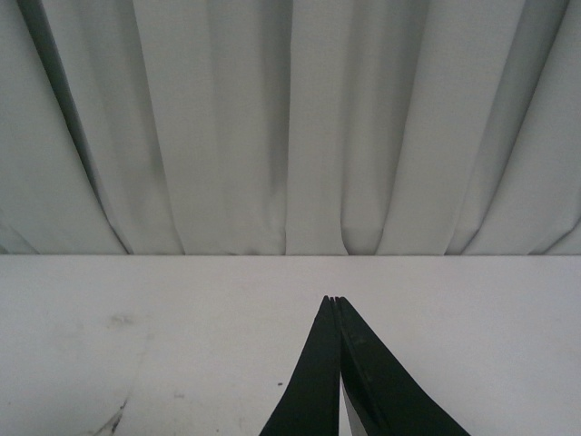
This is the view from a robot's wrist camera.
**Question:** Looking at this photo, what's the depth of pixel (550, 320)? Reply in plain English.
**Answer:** Somewhere near 42.3cm.

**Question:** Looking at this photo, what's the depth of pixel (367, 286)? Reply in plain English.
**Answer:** Somewhere near 47.1cm.

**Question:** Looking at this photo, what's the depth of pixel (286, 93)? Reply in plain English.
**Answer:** Somewhere near 36.8cm.

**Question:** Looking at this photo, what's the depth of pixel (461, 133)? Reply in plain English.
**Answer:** Somewhere near 37.4cm.

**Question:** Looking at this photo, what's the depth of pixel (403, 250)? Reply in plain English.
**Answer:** Somewhere near 50.5cm.

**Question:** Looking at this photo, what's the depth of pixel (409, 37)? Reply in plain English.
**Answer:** Somewhere near 34.1cm.

